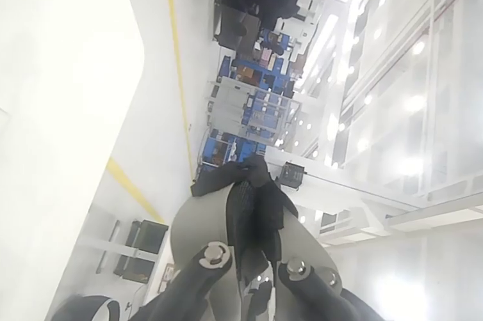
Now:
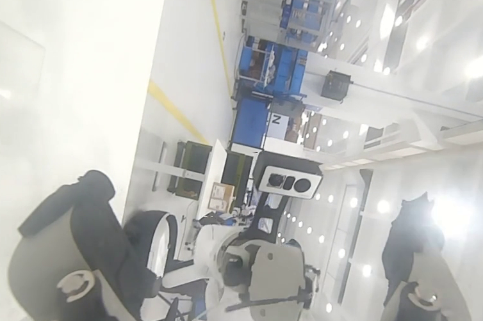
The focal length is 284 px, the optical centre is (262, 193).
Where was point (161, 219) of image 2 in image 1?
[101, 306]
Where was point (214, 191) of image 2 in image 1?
[166, 273]
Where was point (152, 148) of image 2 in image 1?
[103, 226]
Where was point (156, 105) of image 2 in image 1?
[115, 183]
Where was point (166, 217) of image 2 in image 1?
[108, 304]
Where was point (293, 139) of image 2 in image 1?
hidden
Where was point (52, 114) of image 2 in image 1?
[1, 176]
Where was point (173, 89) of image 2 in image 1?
[135, 169]
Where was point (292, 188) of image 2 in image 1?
moved
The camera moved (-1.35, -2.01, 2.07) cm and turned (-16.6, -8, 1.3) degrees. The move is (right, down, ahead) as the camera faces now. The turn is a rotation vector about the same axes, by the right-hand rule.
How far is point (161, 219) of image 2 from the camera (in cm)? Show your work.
Match in image 1: (101, 306)
Lens distortion: small
Without the rotation = (101, 306) rotated by (16.6, 8, -1.3) degrees = (160, 217)
Shift in y = 217 − 219 = -2 px, too small to triangulate
Estimated depth ≈ 235.0 cm
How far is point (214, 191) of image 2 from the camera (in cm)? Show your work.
Match in image 1: (166, 273)
Lens distortion: small
Without the rotation = (166, 273) rotated by (16.6, 8, -1.3) degrees = (212, 189)
Shift in x = 212 − 214 = -2 px, too small to triangulate
Estimated depth ≈ 225.2 cm
